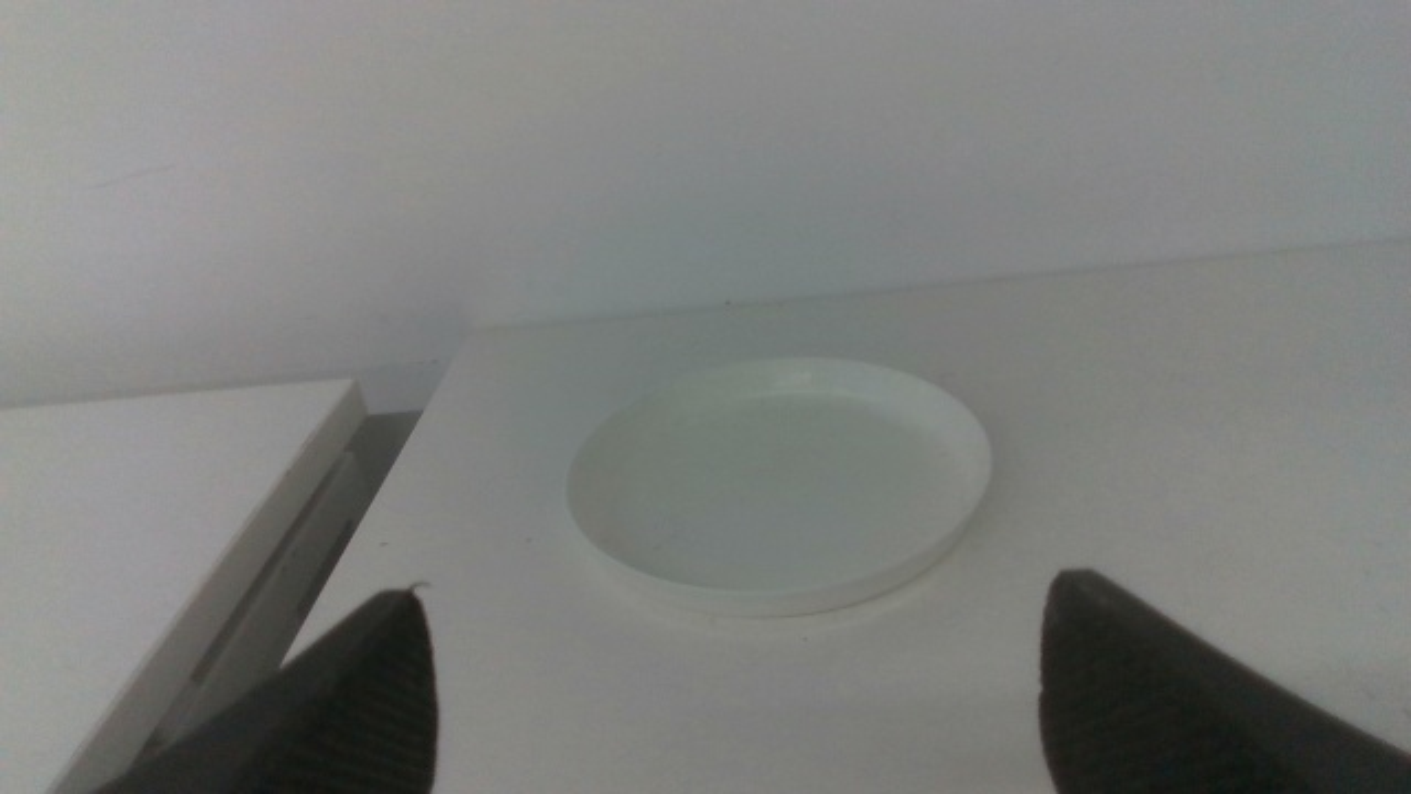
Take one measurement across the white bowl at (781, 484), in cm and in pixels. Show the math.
Actual span ≈ 18.0 cm
Opposite edges: (567, 487), (986, 487)
Apparent span = 986 − 567 = 419 px
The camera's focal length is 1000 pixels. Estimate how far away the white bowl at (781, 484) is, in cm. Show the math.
Depth = focal length × actual span / apparent span = 1000 × 18.0 / 419 = 43.0 cm
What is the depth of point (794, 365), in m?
0.511
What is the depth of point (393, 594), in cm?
11.5
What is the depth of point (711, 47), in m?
0.551
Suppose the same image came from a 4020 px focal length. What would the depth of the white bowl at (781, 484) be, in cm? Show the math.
Depth = focal length × actual span / apparent span = 4020 × 18.0 / 419 = 172.7 cm
